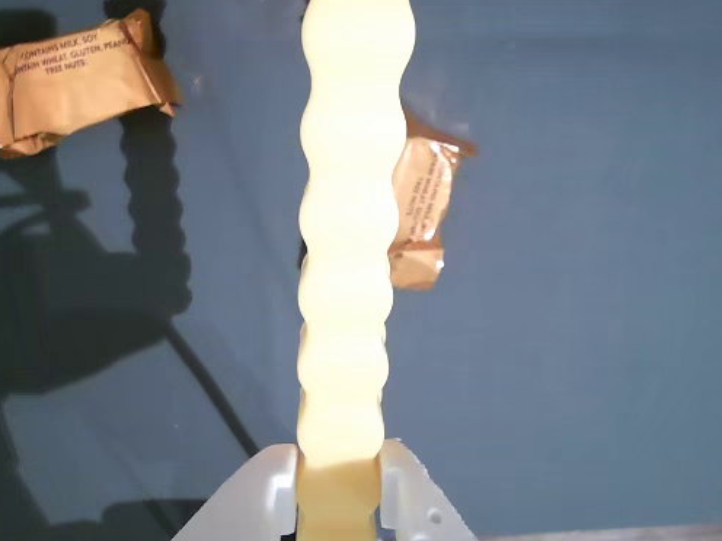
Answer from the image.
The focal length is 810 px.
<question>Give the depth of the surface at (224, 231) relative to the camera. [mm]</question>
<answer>I'd estimate 226mm.</answer>
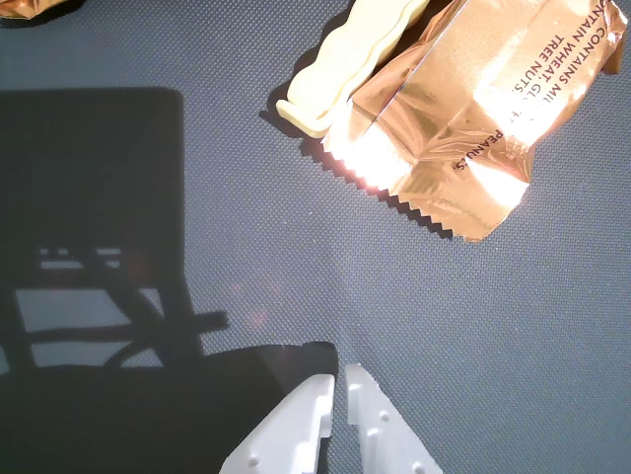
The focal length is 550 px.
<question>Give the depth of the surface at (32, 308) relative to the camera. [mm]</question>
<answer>I'd estimate 127mm.</answer>
